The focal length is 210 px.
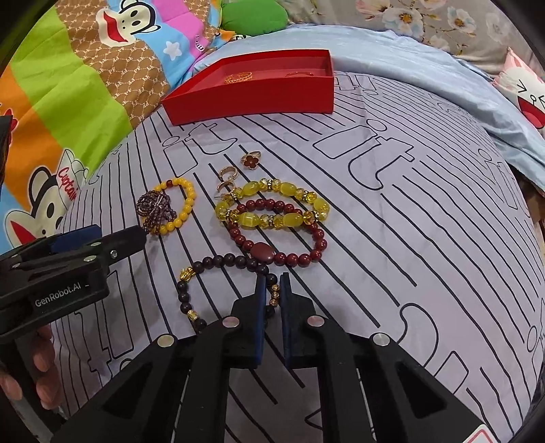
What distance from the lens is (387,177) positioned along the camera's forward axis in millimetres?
160

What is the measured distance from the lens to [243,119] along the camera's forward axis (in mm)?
242

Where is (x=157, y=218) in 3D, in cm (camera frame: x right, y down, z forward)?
(-9.8, -0.9, 15.9)

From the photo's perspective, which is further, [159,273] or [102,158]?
[102,158]

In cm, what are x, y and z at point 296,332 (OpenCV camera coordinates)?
(0.9, 4.0, 7.5)

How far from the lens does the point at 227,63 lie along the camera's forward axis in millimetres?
361

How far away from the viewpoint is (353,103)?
9.46 inches

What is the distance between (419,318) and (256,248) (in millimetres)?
117

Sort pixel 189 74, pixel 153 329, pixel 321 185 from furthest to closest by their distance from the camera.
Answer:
pixel 189 74 > pixel 321 185 > pixel 153 329

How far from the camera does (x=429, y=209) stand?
13.8 centimetres

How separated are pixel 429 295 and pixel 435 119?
0.270 meters

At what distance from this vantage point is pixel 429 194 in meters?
0.144

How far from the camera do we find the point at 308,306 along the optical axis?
9.1 centimetres

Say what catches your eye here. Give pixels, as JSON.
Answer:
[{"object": "dark bracelet", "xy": [218, 264]}]

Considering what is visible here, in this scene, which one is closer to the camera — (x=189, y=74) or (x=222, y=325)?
(x=222, y=325)

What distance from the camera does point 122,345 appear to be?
0.112m

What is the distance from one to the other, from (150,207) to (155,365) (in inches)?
5.83

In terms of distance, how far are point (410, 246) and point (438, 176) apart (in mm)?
93
